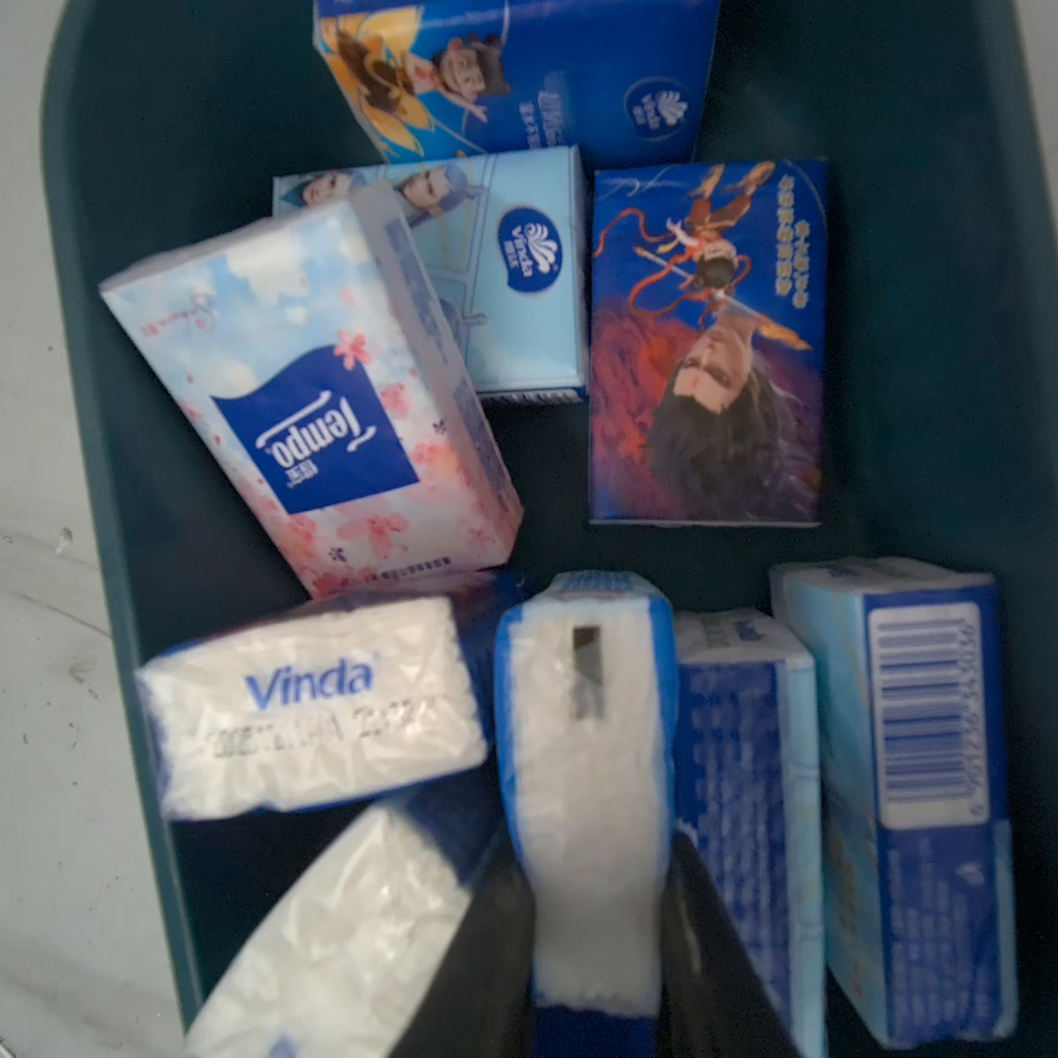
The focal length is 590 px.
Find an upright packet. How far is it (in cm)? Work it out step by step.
Position in the image: (581, 731)
Edges: (506, 814), (673, 814)
Apparent span = 673 − 506 = 167 px
Actual span ≈ 2.3 cm
Distance from the camera = focal length × actual span ÷ apparent span = 590 × 2.3 ÷ 167 = 8.1 cm
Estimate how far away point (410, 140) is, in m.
0.14
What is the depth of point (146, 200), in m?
0.12
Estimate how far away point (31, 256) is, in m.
0.18
